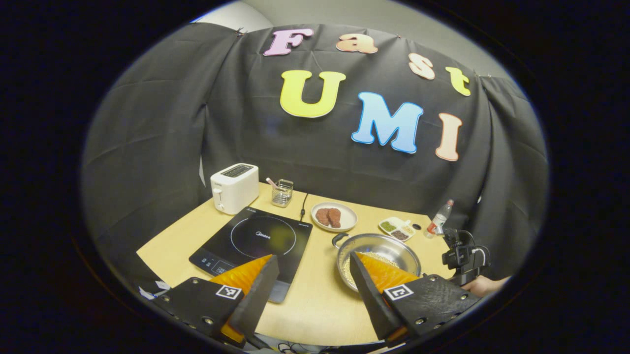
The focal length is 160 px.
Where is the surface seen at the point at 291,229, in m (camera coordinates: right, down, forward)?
(-0.079, 0.192, 0.509)

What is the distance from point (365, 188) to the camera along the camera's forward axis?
33.54 inches

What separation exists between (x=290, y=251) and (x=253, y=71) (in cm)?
106.5

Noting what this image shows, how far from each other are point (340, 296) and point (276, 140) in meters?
0.85

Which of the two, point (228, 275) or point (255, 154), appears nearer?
point (228, 275)

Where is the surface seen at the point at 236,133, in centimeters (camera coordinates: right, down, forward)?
(-47.9, -32.7, 84.7)

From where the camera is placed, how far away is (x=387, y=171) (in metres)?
0.80

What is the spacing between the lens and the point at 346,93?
2.223ft

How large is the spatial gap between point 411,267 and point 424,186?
0.61 meters

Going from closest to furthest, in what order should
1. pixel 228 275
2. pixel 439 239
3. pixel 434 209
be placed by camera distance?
1. pixel 228 275
2. pixel 439 239
3. pixel 434 209

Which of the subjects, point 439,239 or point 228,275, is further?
point 439,239

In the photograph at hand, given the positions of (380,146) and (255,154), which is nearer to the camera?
(380,146)

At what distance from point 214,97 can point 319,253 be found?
1.18 meters

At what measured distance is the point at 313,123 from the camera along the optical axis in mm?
768

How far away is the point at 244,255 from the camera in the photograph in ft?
1.17

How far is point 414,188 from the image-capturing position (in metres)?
0.80

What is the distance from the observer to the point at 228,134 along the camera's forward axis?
0.85 meters

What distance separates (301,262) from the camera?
430mm

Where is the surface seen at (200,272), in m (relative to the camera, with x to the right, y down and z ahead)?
(-0.312, 0.285, 0.266)

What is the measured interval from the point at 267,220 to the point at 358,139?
0.61 m

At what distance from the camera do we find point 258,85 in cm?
71.3

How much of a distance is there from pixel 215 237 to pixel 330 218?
459mm

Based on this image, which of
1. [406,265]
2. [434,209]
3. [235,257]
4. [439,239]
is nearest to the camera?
[235,257]
